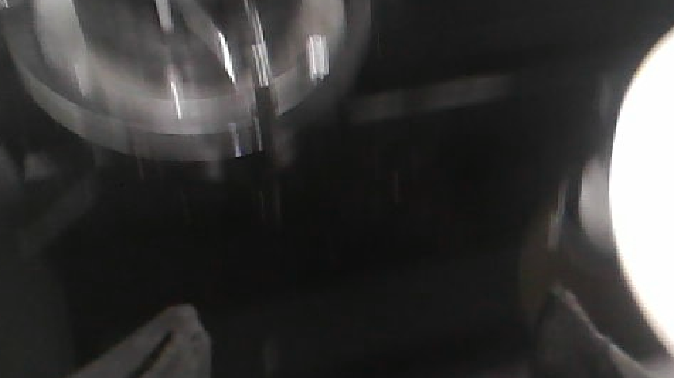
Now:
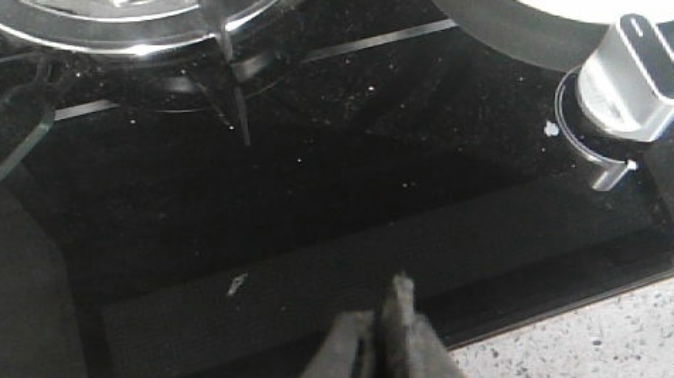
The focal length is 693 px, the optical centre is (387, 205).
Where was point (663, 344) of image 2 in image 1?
out of view
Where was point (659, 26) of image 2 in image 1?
hidden
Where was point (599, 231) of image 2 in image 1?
hidden
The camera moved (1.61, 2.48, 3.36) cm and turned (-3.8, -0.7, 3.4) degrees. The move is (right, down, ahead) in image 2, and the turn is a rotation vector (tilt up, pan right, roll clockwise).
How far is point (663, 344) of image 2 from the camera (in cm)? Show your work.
Same point in image 1: out of view, so can't triangulate
Depth ≈ 25.3 cm
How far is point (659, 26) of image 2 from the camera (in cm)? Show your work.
Same point in image 1: hidden, so can't triangulate
Depth ≈ 31.0 cm
